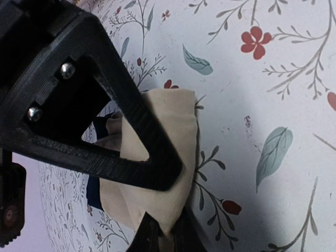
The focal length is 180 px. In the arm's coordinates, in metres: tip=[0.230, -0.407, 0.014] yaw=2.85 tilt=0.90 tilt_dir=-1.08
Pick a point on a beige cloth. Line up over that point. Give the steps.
Beige cloth: pixel (173, 120)
Going straight down, the gripper lands at: (178, 209)
Error right in the picture: about 0.015 m (as if seen from straight overhead; perspective puts the point's pixel left of the landing spot)
Error up in the picture: about 0.050 m
Picture right, in the arm's axes = (cos(yaw), sin(yaw)) = (cos(2.85), sin(2.85)) = (-0.958, 0.287)
Picture up, in the arm's axes = (-sin(yaw), cos(yaw)) = (-0.287, -0.958)
Move = error right * picture right + error up * picture up = 0.015 * (-0.958, 0.287) + 0.050 * (-0.287, -0.958) = (-0.029, -0.044) m
Target = tip + move = (0.230, -0.407) + (-0.029, -0.044) = (0.201, -0.451) m
Distance to move = sqrt((-0.029)^2 + (-0.044)^2) = 0.053 m
Lined up already (within 0.02 m)? 0.053 >= 0.02, so no
